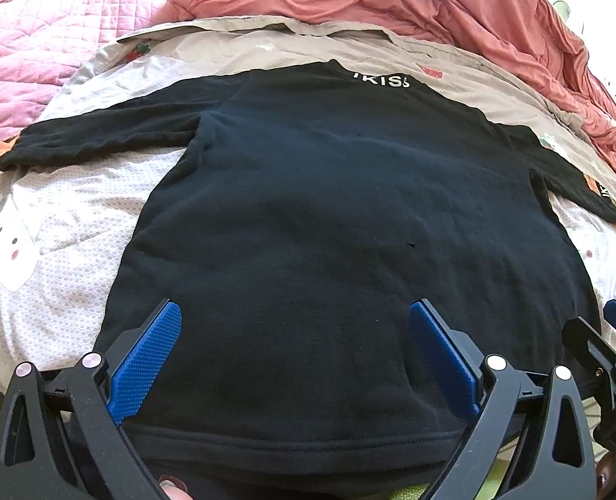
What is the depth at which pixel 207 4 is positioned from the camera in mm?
464

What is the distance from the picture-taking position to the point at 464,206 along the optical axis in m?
0.219

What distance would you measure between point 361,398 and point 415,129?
28.9 centimetres

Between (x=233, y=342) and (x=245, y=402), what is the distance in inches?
1.27

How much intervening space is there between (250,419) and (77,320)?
0.409 feet

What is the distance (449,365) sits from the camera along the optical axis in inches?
3.11

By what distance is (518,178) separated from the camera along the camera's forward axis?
268 millimetres

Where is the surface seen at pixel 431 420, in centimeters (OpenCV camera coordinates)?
(6.8, 9.4, 12.2)

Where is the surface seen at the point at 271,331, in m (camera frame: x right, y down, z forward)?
(-0.019, 0.043, 0.143)

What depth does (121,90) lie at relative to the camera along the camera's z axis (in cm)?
30.4

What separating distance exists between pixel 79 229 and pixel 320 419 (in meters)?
0.216

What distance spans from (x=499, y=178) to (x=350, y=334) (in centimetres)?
26.0

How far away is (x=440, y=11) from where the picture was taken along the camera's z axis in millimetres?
461

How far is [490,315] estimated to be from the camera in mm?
161

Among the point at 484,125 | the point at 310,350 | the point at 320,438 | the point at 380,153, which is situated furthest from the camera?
the point at 484,125

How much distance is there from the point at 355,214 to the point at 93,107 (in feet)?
1.283

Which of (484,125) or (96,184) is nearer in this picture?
(96,184)

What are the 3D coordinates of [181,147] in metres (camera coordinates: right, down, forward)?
(-0.124, -0.099, 0.240)

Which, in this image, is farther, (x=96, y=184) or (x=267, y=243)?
(x=96, y=184)

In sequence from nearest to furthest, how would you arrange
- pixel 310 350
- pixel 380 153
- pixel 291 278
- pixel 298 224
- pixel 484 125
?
pixel 310 350 < pixel 291 278 < pixel 298 224 < pixel 380 153 < pixel 484 125

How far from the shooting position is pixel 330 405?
125mm

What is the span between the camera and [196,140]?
0.206 meters

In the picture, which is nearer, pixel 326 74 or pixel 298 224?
pixel 298 224
